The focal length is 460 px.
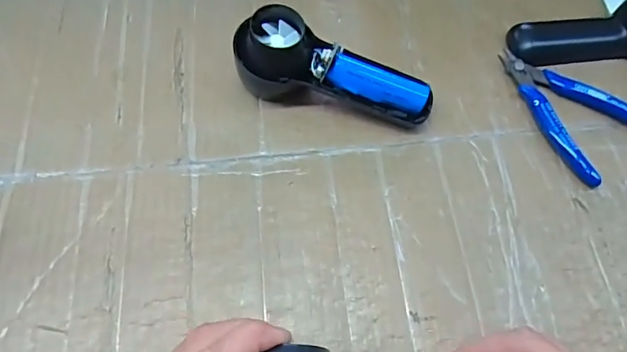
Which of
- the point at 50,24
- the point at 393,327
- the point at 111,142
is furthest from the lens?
the point at 50,24

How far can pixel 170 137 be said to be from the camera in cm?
34.9

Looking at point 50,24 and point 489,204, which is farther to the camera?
point 50,24

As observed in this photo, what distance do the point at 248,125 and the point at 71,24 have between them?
0.601 ft

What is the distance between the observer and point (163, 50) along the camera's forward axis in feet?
1.249

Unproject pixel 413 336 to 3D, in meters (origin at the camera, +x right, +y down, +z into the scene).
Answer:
(0.062, 0.100, 0.281)

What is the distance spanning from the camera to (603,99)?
1.118 ft

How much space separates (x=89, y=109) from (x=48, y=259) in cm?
11.7

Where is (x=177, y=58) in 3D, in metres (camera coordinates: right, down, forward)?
(-0.110, -0.095, 0.377)

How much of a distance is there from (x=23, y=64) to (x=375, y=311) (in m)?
0.336

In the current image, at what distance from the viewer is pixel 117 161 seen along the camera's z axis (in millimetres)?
340

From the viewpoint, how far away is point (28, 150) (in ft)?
1.124

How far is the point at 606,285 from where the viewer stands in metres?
0.292

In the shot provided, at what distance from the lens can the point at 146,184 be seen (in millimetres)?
330

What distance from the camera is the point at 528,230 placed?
310 millimetres

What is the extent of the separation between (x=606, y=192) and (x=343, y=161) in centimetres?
19.1

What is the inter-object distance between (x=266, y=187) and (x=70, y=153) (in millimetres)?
146

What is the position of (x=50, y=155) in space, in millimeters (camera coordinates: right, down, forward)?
(-190, -15, 341)

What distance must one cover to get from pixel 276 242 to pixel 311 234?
0.024 m

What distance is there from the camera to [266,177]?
330 millimetres

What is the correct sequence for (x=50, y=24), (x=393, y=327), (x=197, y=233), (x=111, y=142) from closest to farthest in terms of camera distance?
(x=393, y=327)
(x=197, y=233)
(x=111, y=142)
(x=50, y=24)

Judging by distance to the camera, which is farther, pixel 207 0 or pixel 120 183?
pixel 207 0
